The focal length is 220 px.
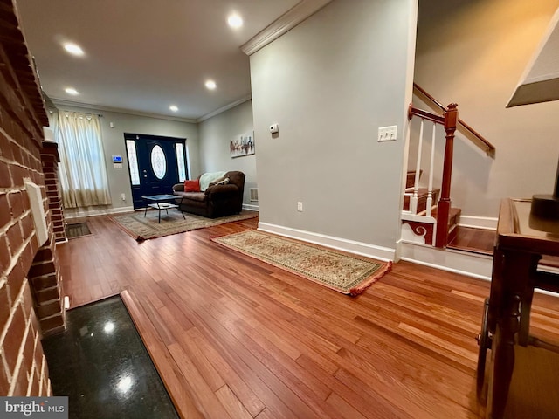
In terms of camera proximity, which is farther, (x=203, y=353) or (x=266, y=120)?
(x=266, y=120)

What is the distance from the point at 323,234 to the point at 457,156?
1.68 meters

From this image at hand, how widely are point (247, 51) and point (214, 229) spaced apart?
2.48 metres

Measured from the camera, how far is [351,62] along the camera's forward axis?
78.1 inches

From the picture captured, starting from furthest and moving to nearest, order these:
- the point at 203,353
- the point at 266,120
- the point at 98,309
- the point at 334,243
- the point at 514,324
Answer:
the point at 266,120
the point at 334,243
the point at 98,309
the point at 203,353
the point at 514,324

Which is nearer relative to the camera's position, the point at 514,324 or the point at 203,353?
the point at 514,324

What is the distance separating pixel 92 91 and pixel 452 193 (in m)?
5.88

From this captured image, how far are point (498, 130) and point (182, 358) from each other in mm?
3221

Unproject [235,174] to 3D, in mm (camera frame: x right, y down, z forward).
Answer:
(-882, -708, 4410)

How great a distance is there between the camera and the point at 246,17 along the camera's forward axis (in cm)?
229

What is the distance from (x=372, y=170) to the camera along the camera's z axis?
199 centimetres

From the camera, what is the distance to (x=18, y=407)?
368 mm

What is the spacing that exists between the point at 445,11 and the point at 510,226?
9.64 feet

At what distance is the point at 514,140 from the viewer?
2.11 metres

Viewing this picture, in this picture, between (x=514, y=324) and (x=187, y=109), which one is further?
(x=187, y=109)

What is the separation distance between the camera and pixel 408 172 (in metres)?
2.66

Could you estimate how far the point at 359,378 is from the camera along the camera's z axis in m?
0.90

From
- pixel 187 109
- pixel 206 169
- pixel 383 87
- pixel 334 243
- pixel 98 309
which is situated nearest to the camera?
pixel 98 309

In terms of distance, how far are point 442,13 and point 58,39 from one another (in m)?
4.26

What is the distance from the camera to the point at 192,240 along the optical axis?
111 inches

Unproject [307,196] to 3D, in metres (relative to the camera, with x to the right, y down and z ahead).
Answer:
(0.33, -0.15, 2.54)

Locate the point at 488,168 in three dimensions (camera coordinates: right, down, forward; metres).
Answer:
(2.14, -0.42, 2.26)

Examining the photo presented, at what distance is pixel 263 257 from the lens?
85.0 inches
